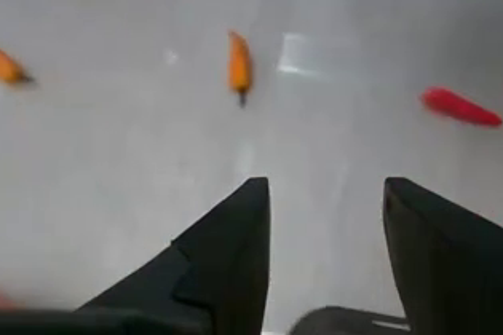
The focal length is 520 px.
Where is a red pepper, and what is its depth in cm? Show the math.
Pixel: (443, 101)
Edge pixels: (423, 93), (501, 122)
Apparent size = sqrt((501 - 423)**2 + (122 - 93)**2) = 83 px
Real size ~ 5.7 cm
Depth = focal length * real size / apparent size = 520 * 5.7 / 83 = 35.7 cm
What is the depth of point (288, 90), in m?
0.390
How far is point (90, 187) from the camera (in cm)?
36.6
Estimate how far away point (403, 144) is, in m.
0.365
